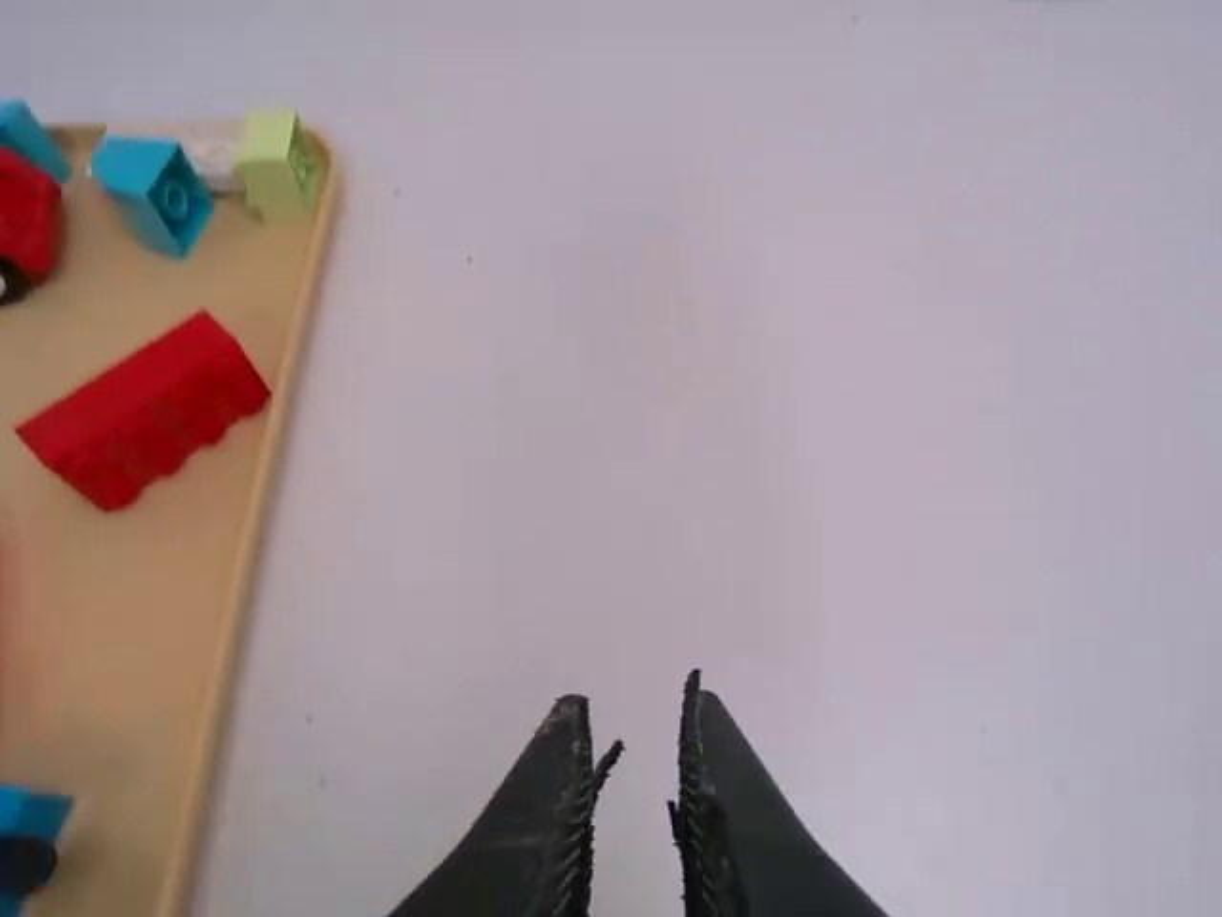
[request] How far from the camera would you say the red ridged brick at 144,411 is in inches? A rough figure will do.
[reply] Close to 9 inches.
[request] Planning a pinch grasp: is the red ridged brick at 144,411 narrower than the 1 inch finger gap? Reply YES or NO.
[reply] NO
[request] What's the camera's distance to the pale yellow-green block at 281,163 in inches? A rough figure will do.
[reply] That's 11 inches.
